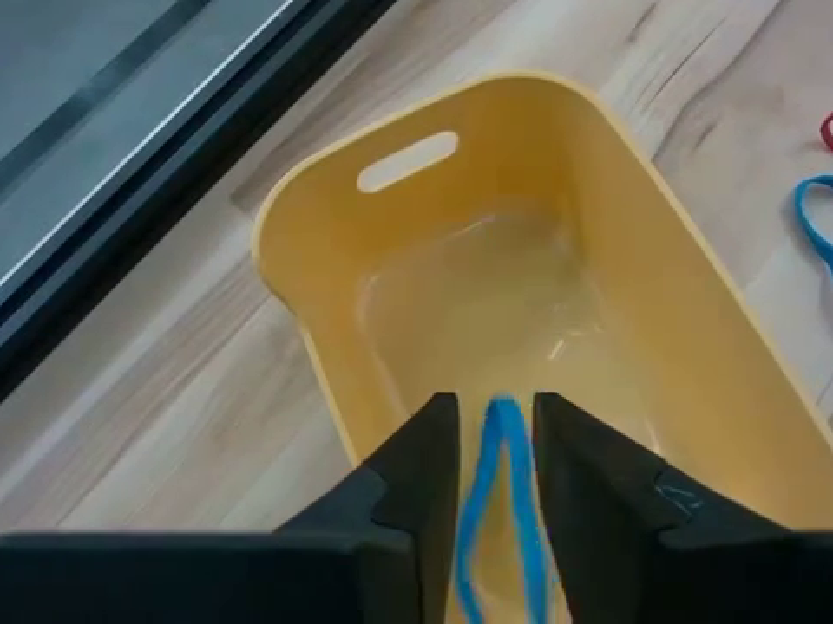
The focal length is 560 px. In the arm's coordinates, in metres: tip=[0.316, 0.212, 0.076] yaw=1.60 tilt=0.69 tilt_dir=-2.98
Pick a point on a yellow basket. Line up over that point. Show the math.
Yellow basket: at (491, 297)
Going straight down, the gripper lands at: (504, 453)
Offset right in the picture ≈ -0.002 m
Offset up in the picture ≈ 0.053 m
Picture right, in the arm's axes = (cos(yaw), sin(yaw)) = (cos(1.60), sin(1.60)) = (-0.029, 1.000)
Picture up, in the arm's axes = (-sin(yaw), cos(yaw)) = (-1.000, -0.029)
Move = offset right × picture right + offset up × picture up = -0.002 × (-0.029, 1.000) + 0.053 × (-1.000, -0.029) = (-0.053, -0.004) m
New position = tip + move = (0.316, 0.212) + (-0.053, -0.004) = (0.263, 0.208) m
Distance to move = √((-0.053)² + (-0.004)²) = 0.053 m
Lined up before the move (within 0.02 m)? 0.053 ≥ 0.02, so no
